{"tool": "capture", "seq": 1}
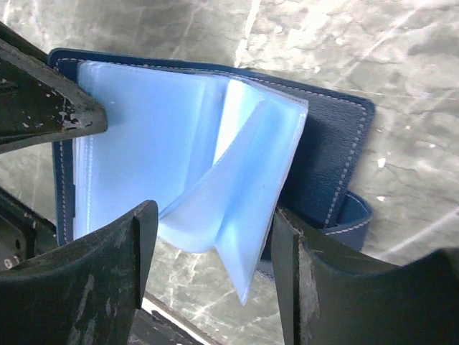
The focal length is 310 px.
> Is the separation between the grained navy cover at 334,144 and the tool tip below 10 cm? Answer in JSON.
{"result": true}
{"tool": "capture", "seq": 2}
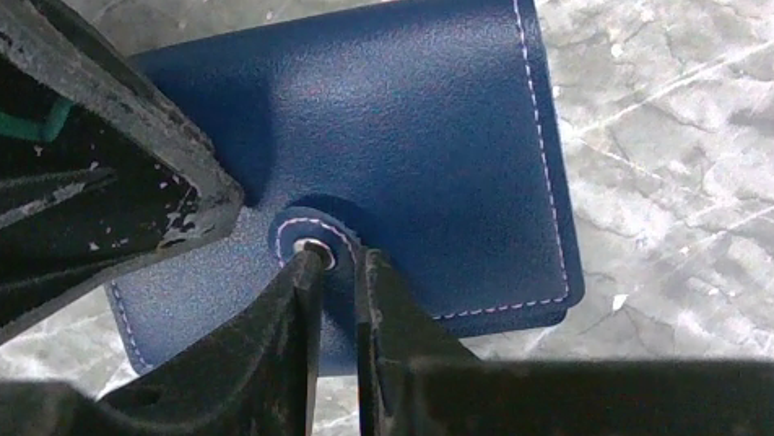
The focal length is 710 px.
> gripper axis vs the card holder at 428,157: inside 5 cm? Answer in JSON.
{"result": true}
